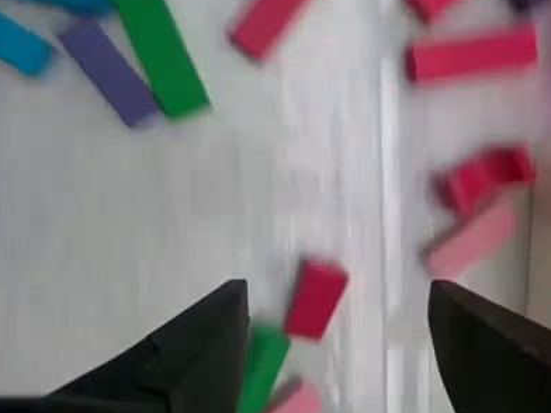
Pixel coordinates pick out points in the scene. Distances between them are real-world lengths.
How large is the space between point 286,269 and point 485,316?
25.7 cm

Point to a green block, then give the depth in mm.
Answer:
[259, 368], 323 mm

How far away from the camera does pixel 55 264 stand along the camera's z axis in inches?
12.84

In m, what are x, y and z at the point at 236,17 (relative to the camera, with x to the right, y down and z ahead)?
(-0.026, -0.128, 0.316)

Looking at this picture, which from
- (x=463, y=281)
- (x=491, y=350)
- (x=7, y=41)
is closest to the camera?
(x=491, y=350)

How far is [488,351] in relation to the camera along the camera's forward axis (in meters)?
0.077

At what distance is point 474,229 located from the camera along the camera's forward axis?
1.058 feet

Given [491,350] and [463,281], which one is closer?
[491,350]

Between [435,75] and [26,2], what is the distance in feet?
0.901

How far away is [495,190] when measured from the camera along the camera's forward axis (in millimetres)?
325

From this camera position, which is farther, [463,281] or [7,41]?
[463,281]

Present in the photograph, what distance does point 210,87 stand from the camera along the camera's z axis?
12.59 inches

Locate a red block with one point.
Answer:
(316,298)

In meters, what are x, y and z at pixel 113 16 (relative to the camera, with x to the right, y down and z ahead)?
(-0.105, -0.124, 0.306)

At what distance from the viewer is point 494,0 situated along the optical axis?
0.324 meters

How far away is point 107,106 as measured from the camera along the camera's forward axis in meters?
0.317

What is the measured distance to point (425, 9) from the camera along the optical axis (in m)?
0.309

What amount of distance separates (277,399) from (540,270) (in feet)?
0.713

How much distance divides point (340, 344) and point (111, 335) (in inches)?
6.63
